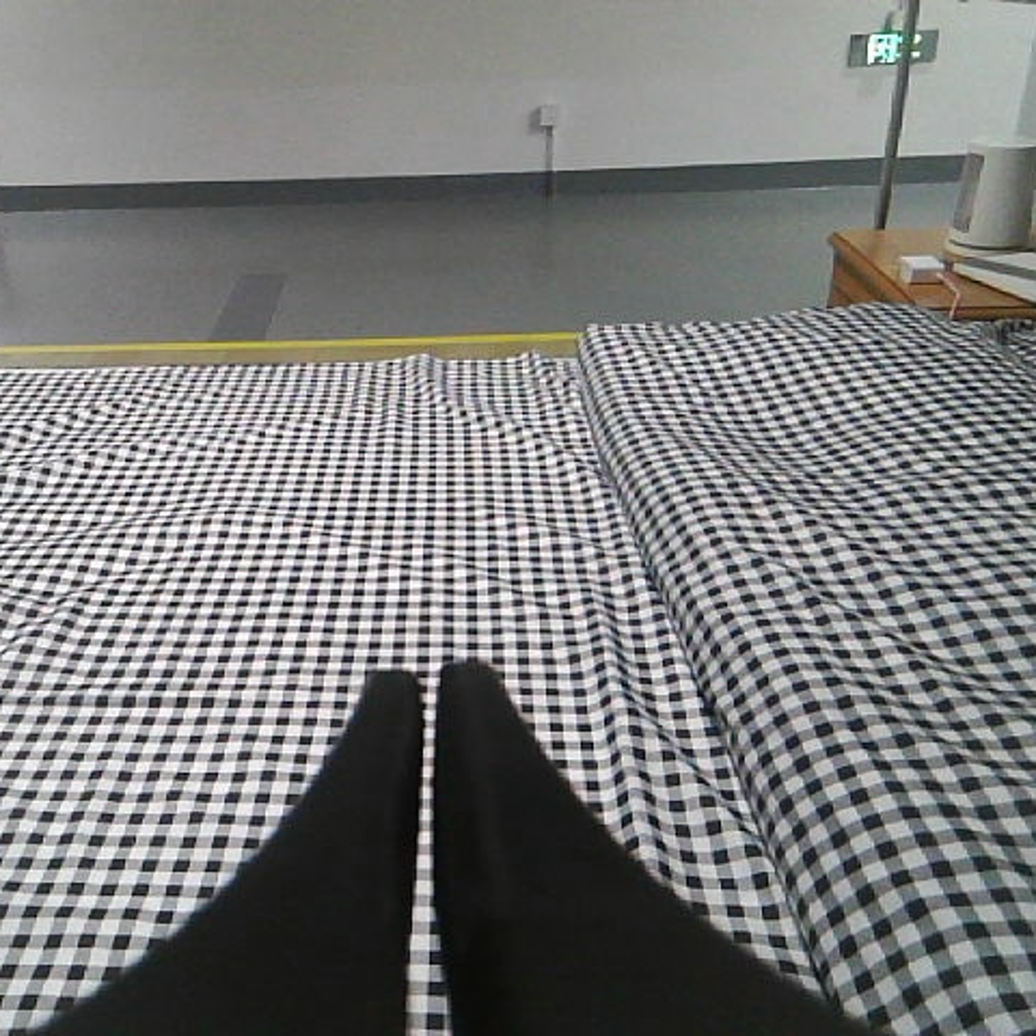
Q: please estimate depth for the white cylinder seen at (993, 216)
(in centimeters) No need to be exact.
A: ~181 cm
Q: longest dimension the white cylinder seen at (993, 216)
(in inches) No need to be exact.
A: ~7 in
